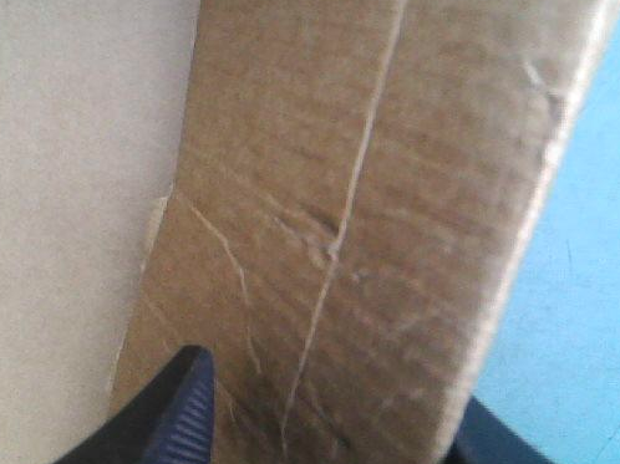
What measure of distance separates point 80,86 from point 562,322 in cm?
17.7

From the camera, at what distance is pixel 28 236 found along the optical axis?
20.0 cm

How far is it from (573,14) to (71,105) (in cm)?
16.1

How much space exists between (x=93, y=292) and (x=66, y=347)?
2.1 centimetres

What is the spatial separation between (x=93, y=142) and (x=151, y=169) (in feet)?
0.07

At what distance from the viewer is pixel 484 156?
0.09 metres

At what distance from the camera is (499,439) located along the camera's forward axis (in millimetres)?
87

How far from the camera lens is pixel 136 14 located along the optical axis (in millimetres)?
195

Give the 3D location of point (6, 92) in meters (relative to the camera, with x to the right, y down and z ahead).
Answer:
(-0.097, -0.044, 0.196)

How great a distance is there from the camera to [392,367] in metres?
0.10

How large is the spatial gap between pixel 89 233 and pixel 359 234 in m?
0.12

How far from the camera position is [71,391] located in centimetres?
20.5

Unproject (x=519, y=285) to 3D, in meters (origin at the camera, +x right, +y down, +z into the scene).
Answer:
(0.071, 0.018, 0.210)

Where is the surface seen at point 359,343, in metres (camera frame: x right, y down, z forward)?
(0.008, 0.019, 0.105)

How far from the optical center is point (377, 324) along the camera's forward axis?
4.00 inches

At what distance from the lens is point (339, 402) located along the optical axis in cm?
10.7

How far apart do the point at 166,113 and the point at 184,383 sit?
0.393ft

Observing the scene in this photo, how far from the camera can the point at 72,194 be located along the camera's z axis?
0.20 metres
